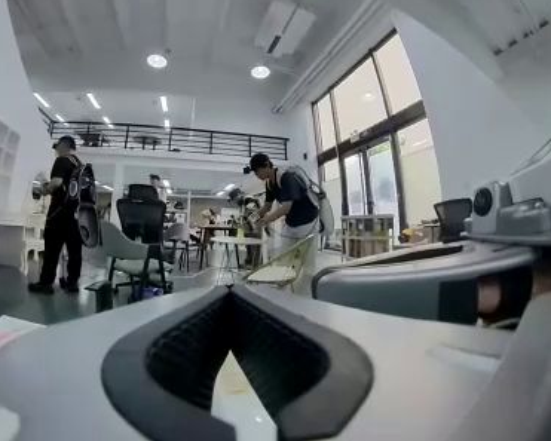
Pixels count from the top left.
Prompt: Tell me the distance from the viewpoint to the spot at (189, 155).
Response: 565 cm

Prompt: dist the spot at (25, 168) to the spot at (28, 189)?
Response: 36 cm

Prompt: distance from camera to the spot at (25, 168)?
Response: 201 cm

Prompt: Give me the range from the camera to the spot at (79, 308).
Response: 145 cm

